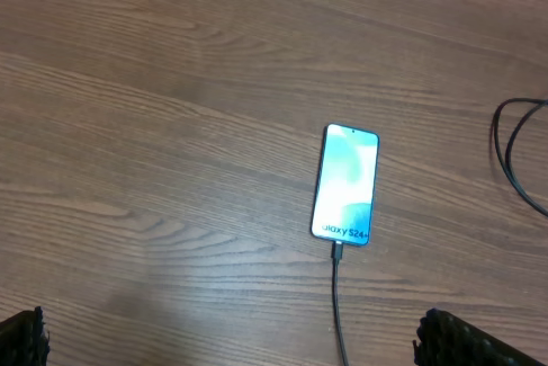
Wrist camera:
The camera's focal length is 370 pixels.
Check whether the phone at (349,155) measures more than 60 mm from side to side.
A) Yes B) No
A
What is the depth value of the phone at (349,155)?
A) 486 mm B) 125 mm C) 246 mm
A
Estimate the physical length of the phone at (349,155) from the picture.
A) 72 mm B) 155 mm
B
